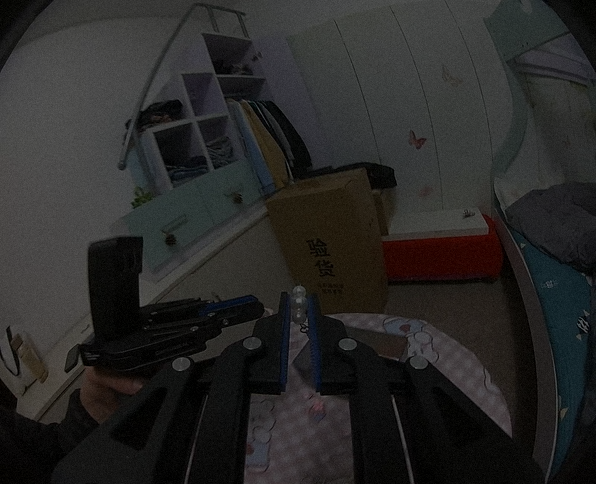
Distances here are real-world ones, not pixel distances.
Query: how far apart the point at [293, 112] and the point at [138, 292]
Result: 1.55 metres.
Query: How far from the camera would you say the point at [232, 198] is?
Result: 1.11 metres.
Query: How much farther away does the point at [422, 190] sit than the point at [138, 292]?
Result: 1.18 metres.
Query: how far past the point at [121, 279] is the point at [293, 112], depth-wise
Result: 1.26 metres.
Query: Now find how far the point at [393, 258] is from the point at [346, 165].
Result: 0.66 metres.
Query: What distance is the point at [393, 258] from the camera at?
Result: 1.31 metres.
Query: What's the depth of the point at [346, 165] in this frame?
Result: 1.42 metres.
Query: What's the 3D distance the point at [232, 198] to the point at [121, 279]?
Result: 1.01 metres.
